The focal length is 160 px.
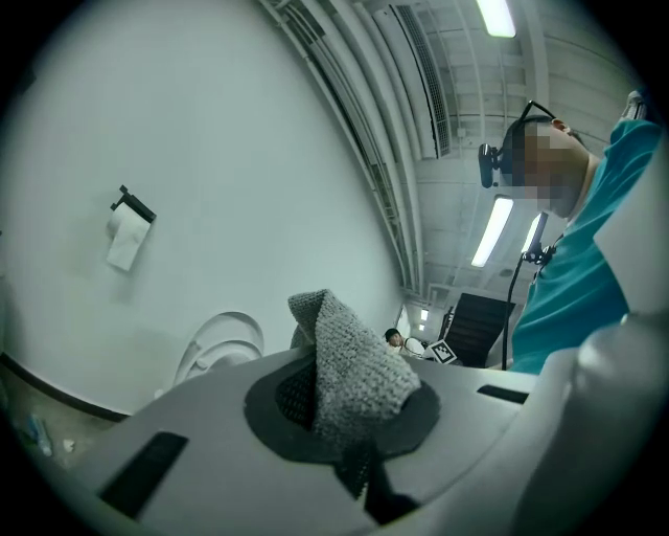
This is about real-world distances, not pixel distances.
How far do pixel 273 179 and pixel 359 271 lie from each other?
132.1 cm

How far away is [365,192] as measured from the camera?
5.425ft

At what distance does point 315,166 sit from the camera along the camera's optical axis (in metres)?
1.04

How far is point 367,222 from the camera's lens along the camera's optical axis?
1.80m

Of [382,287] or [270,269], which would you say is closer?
[270,269]

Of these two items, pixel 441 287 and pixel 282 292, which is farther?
pixel 441 287

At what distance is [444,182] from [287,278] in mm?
1958

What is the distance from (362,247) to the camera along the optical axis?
1.79 meters

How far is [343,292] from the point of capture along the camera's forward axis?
63.94 inches

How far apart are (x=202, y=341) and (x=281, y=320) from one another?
2.069 ft

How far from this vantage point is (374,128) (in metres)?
1.03

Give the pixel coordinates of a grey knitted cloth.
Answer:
(351, 362)

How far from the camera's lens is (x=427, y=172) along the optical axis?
4.847 ft

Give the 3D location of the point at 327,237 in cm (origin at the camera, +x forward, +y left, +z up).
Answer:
(129.0, 4.3, 26.2)

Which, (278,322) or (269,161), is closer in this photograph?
(269,161)

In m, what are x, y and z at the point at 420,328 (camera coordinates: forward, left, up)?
(5.430, -3.393, -2.304)

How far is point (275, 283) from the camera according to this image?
0.96 m

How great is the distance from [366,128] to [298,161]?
0.80m
